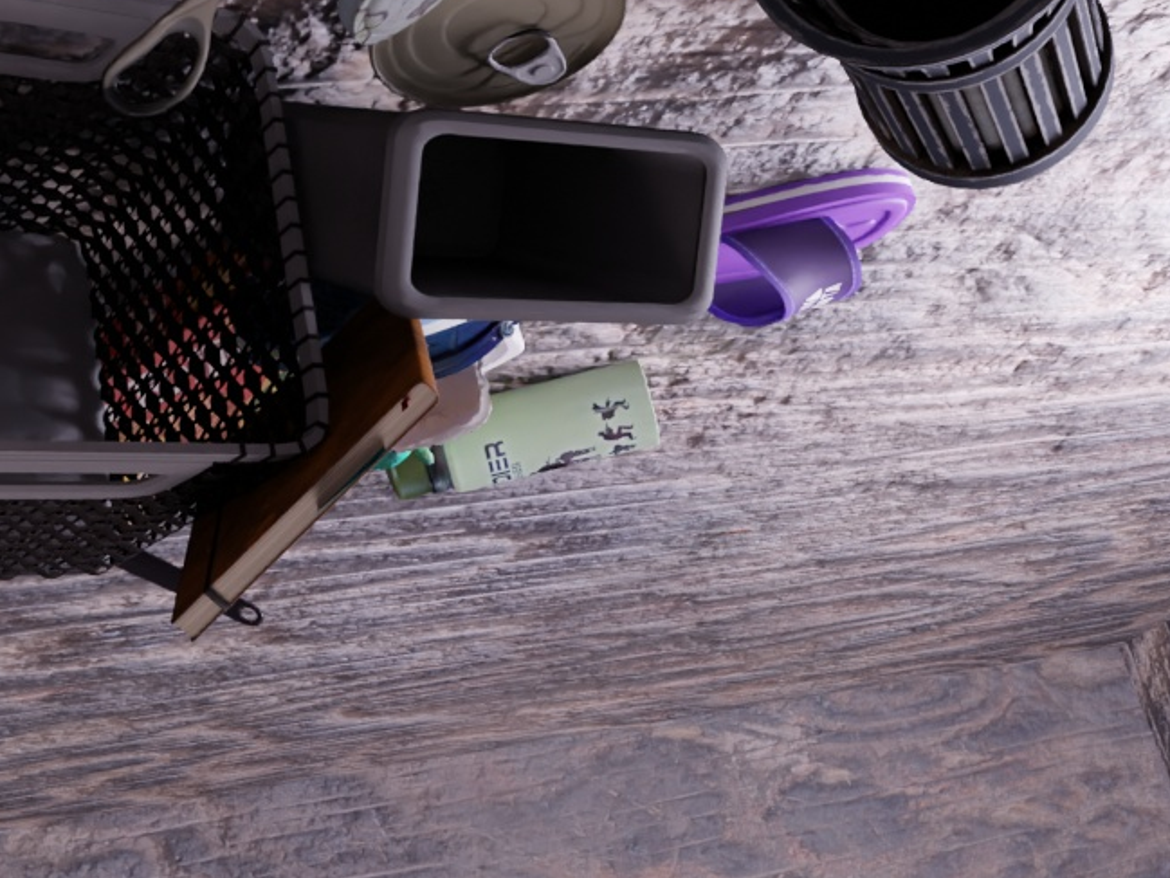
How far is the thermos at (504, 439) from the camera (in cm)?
140.3
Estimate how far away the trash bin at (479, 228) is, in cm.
88.3
